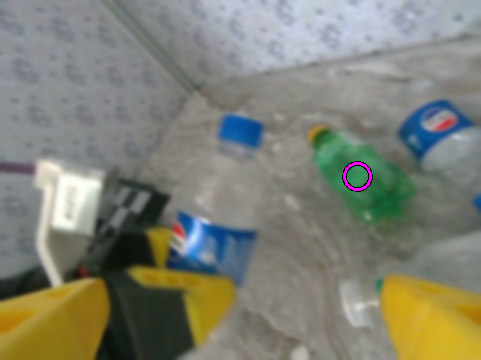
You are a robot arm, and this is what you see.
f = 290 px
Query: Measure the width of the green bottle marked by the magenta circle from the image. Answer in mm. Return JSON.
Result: {"value_mm": 59}
